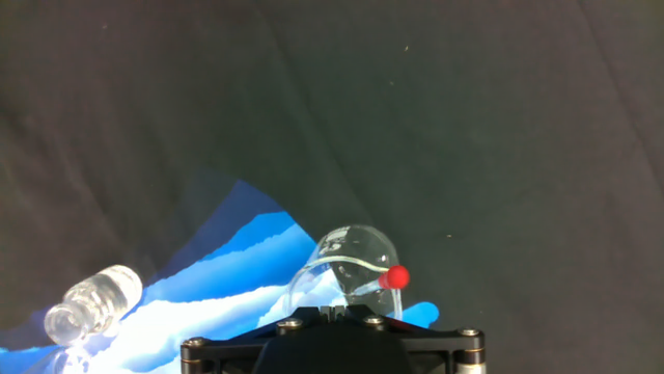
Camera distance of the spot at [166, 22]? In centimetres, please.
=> 38.7 cm
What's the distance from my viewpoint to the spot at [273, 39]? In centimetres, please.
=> 38.0 cm
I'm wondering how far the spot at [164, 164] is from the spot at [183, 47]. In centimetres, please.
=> 10.1 cm
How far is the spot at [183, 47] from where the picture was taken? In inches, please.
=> 15.4 in
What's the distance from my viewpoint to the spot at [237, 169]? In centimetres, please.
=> 40.6 cm
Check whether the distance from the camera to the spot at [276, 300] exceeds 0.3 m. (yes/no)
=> yes
